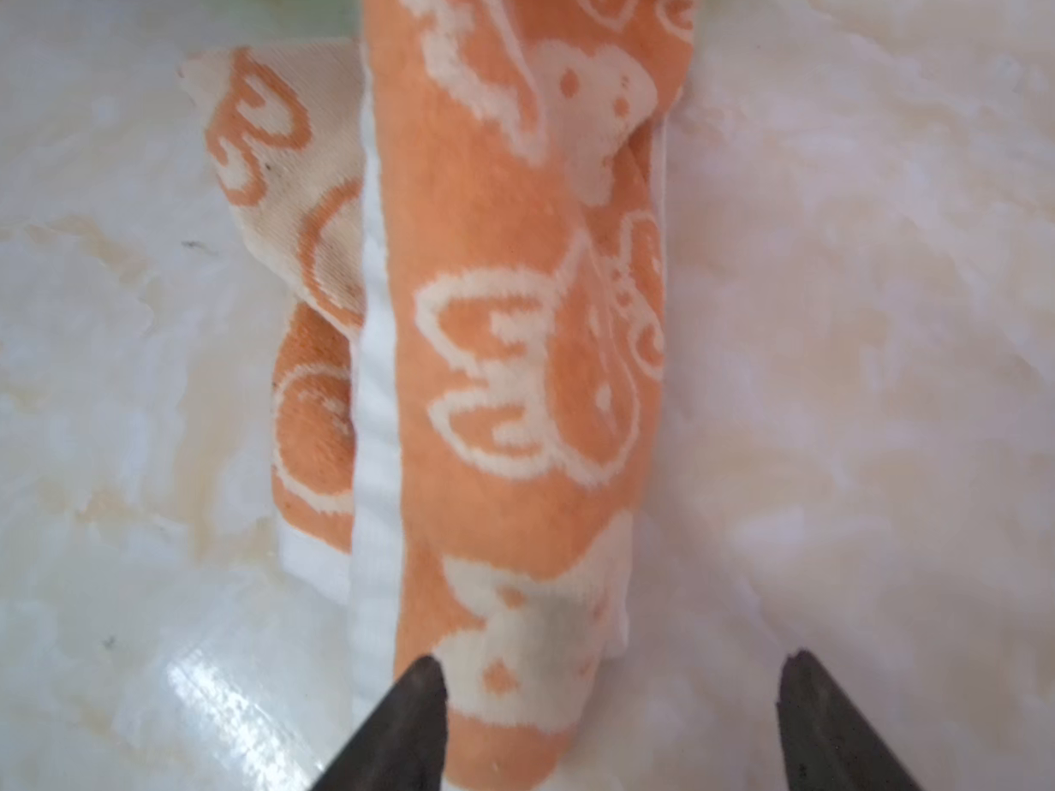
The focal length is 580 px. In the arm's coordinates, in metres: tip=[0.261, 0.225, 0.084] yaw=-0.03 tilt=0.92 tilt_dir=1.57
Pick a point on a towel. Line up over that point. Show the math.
Towel: pixel (438, 163)
Spot straight below the gripper: (613, 675)
Error right in the image ≈ -0.026 m
Error up in the image ≈ 0.074 m
Image right, in the arm's axes = (cos(yaw), sin(yaw)) = (cos(-0.03), sin(-0.03)) = (1.000, -0.030)
Image up, in the arm's axes = (-sin(yaw), cos(yaw)) = (0.030, 1.000)
Move = error right × image right + error up × image up = -0.026 × (1.000, -0.030) + 0.074 × (0.030, 1.000) = (-0.024, 0.075) m
Goal = tip + move = (0.261, 0.225) + (-0.024, 0.075) = (0.237, 0.300) m
Length of the move = √((-0.024)² + 0.075²) = 0.079 m
Lined up already (within 0.02 m)? 0.079 ≥ 0.02, so no
